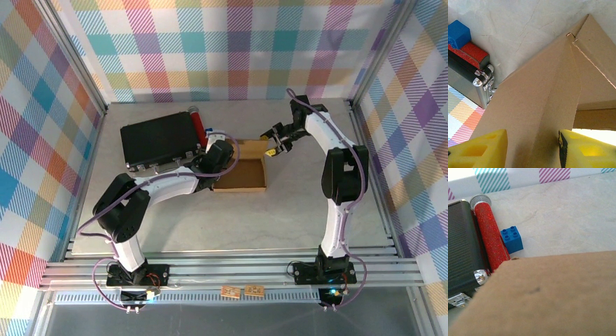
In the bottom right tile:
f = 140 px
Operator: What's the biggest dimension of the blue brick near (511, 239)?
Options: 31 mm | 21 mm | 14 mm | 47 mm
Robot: 47 mm
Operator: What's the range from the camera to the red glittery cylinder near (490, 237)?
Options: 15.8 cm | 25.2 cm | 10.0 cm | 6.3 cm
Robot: 25.2 cm
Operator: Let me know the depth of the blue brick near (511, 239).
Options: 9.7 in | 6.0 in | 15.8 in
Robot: 9.7 in
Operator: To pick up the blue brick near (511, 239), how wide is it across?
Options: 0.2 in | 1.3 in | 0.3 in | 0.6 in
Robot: 1.3 in
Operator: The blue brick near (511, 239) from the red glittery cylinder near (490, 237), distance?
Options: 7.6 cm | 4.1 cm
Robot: 4.1 cm
